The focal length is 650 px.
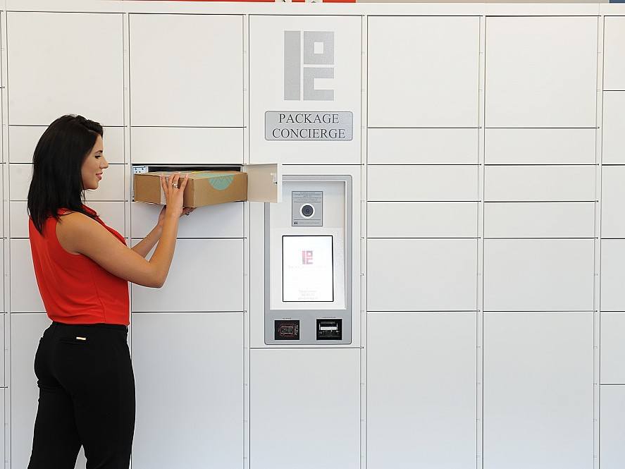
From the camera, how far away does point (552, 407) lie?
330 centimetres

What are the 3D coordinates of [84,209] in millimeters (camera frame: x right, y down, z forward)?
(-868, -94, 2445)

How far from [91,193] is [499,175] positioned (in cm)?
202

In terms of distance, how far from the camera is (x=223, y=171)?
10.5 ft

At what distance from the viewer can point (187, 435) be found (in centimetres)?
322

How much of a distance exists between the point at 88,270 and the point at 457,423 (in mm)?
1976

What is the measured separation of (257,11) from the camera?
3150mm

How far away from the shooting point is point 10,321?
124 inches

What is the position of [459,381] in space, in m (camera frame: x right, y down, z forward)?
(0.75, 0.74, 3.28)

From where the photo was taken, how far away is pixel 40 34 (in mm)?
3095

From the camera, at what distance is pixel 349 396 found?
3.25m

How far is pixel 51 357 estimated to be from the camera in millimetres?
2444

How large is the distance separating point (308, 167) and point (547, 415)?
68.8 inches

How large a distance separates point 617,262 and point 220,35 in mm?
2288

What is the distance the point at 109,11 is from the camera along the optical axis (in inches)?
122

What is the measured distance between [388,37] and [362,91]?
0.96 feet

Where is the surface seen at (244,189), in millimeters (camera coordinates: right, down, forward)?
(-325, -217, 3099)

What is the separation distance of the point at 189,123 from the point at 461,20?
4.72 ft
